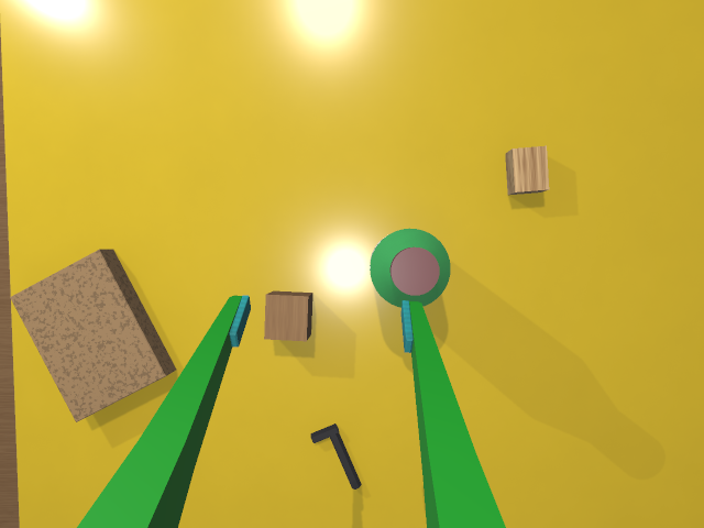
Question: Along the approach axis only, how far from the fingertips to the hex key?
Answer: 12.0 centimeters

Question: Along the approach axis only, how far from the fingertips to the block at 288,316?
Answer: 16.9 centimeters

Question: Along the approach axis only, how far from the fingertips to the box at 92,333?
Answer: 16.6 centimeters

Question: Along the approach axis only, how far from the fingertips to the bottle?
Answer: 12.0 centimeters

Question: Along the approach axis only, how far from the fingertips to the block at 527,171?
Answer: 24.3 centimeters

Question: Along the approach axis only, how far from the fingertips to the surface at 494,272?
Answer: 21.3 centimeters

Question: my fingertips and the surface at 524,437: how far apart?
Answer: 33.3 centimeters

